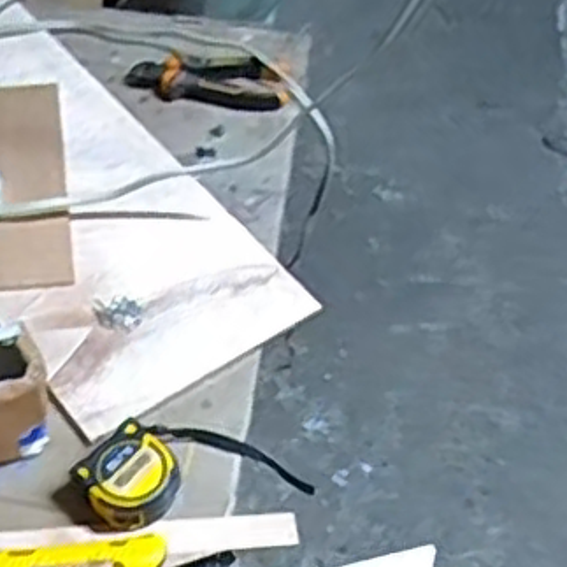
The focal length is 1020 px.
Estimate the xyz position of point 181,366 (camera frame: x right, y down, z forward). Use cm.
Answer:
(-8.2, 6.6, 81.7)

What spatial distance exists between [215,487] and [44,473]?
0.13m

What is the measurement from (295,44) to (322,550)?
0.84 metres

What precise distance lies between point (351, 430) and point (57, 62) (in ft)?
2.99

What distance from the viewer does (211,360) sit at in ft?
2.71

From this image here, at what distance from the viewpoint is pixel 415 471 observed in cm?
170.2

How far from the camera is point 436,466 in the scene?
5.628 feet

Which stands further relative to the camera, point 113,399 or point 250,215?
point 250,215

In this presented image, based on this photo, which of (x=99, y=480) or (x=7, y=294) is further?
(x=7, y=294)

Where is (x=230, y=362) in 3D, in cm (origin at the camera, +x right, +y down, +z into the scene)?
(-4.3, 6.4, 82.8)

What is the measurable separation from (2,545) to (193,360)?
0.711 ft

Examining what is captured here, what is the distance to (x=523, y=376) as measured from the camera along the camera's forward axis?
6.015 ft

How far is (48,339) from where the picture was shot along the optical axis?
81.5cm

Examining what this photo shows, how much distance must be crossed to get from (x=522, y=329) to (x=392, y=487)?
1.315ft

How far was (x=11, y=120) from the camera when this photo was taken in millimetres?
962

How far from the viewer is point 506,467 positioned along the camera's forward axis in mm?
1727

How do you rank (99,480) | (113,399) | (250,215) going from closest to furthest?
1. (99,480)
2. (113,399)
3. (250,215)

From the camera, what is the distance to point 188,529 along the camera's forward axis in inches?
28.56

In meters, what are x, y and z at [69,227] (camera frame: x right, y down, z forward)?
(-0.187, -0.049, 0.885)

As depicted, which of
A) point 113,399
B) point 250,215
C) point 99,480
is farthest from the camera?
point 250,215

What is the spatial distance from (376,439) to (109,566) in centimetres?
108.5

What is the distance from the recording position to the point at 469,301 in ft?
6.27
